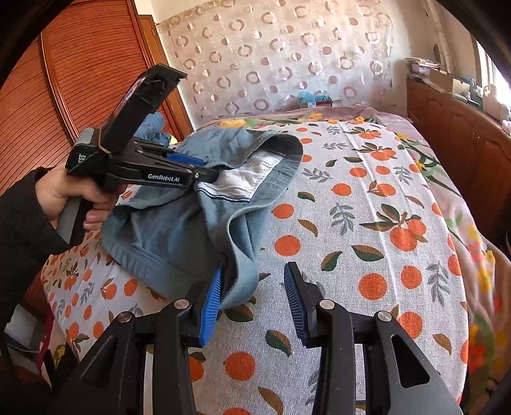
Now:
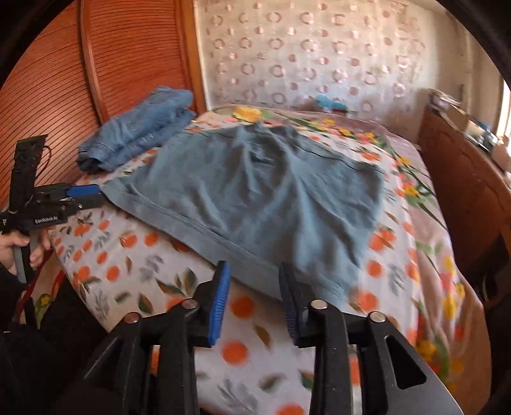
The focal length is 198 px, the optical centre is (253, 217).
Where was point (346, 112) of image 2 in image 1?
[330, 102]
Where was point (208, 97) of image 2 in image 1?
[191, 120]
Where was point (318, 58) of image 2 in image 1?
[290, 56]
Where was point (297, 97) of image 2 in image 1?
[279, 99]
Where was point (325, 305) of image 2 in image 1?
on the gripper
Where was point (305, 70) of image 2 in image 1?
[280, 70]
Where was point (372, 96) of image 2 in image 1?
[352, 80]
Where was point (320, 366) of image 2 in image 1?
on the gripper
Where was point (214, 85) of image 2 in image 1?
[195, 106]
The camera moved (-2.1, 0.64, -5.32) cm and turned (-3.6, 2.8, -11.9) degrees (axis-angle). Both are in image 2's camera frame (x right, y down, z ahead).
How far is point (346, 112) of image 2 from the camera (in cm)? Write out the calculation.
Same point in image 1: (330, 102)
Lens distortion: too large to triangulate
Depth by eye ≈ 152.9 cm
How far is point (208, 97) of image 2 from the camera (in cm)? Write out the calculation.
Same point in image 1: (191, 120)
Lens distortion: too large to triangulate
Depth by eye ≈ 206.9 cm
